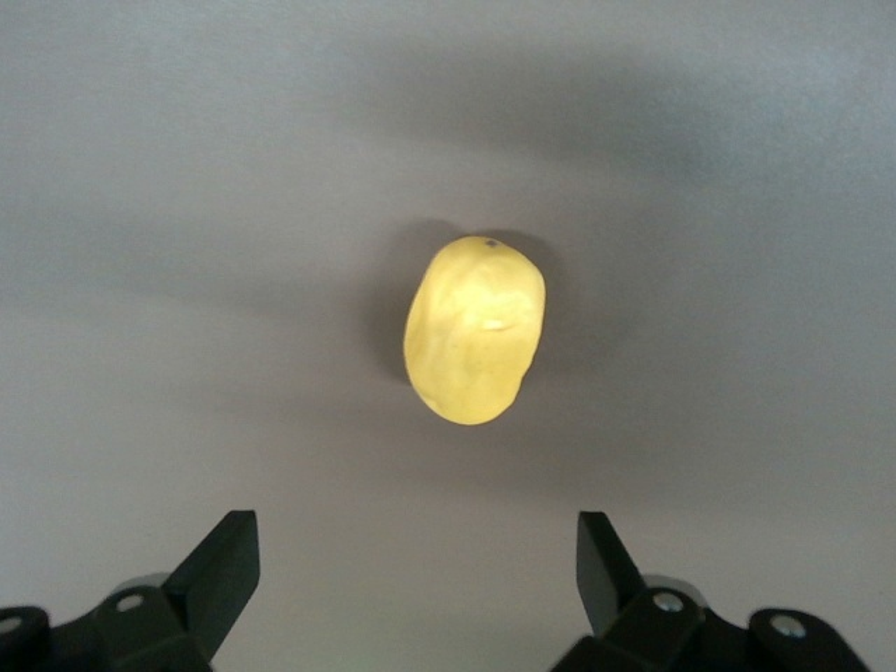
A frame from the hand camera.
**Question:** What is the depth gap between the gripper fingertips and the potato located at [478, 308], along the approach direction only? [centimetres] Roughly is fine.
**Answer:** Close to 4 cm.

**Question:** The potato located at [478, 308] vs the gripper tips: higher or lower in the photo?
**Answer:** The potato located at [478, 308] is higher in the photo.

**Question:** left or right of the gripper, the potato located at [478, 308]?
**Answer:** I'd say right.

